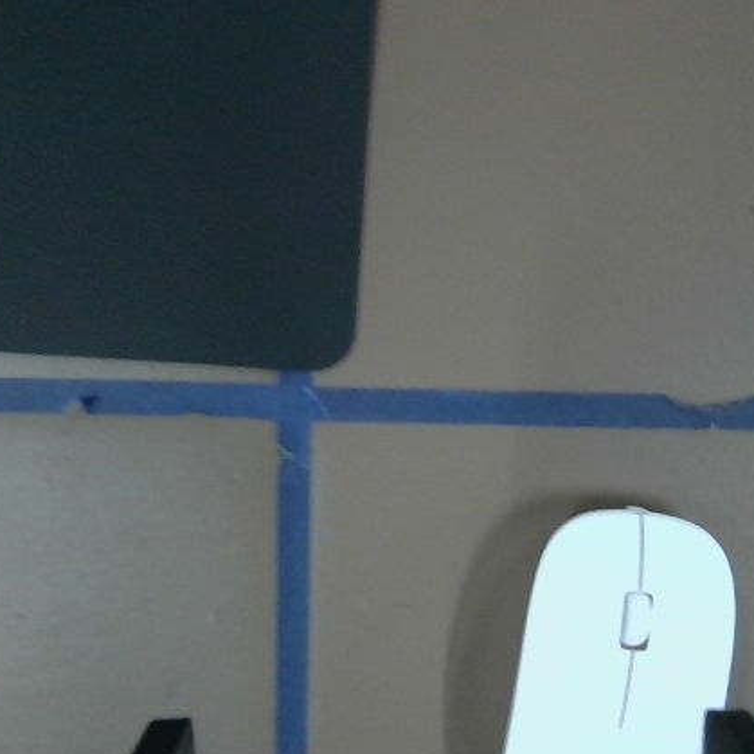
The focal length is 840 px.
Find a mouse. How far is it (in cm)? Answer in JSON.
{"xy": [619, 684], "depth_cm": 22.7}
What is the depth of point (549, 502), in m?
0.238
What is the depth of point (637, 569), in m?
0.224
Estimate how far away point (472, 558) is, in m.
0.242
